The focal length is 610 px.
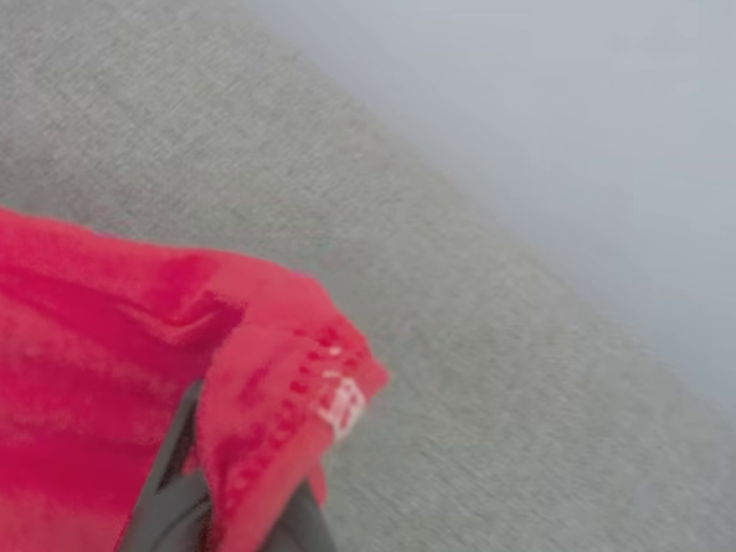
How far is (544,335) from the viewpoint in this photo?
0.286 m

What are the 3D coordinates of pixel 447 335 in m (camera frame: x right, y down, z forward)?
(0.031, 0.025, 0.265)

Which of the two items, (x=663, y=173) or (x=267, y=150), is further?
(x=663, y=173)

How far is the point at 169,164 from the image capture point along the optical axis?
235 millimetres

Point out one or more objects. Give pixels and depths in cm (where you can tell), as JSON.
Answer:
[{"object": "small white tag", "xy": [343, 407]}, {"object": "pale wall", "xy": [658, 91], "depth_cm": 32.6}]

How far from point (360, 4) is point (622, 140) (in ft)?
0.514

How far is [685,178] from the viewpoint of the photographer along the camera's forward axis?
358 millimetres

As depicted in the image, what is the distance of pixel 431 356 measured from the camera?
25.8cm

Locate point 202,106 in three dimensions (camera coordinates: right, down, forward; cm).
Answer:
(-6.8, -7.2, 25.0)

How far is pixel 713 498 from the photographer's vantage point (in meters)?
0.297

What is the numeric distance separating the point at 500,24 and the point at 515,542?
9.54 inches

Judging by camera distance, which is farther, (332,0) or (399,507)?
(332,0)

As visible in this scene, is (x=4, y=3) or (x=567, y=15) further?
(x=567, y=15)

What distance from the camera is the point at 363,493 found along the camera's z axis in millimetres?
229

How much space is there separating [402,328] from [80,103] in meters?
0.159

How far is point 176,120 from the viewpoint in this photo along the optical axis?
243 millimetres

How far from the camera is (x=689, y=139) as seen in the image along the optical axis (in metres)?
0.340

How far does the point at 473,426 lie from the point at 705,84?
0.614ft
